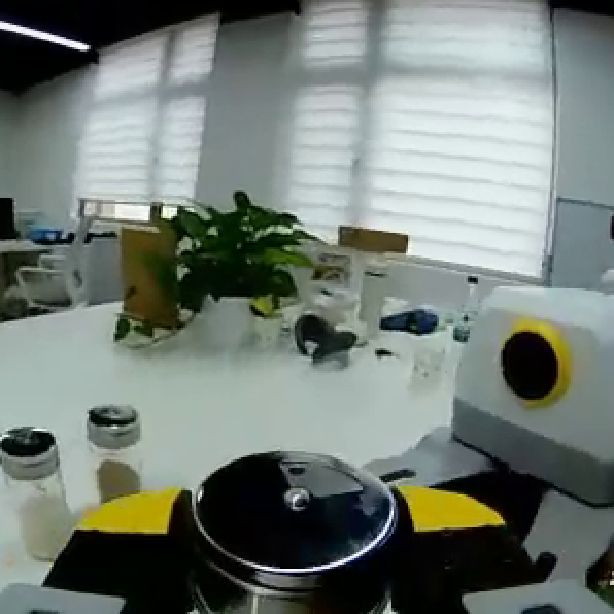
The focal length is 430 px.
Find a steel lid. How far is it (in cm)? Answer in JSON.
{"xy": [287, 520], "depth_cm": 8.8}
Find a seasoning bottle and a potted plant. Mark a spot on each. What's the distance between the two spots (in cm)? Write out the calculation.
Seasoning bottle: at (112, 423), depth ~ 36.9 cm
Potted plant: at (235, 254), depth ~ 93.2 cm
Offset in the image plane ~ 21.9 cm
Depth offset = 93.2 - 36.9 = 56.3 cm
Total distance = sqrt(offset in the image plane**2 + depth offset**2) = sqrt(21.9**2 + 56.3**2) = 60.4 cm
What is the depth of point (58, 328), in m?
1.011
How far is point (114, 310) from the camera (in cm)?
126.5
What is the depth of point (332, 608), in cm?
7.5
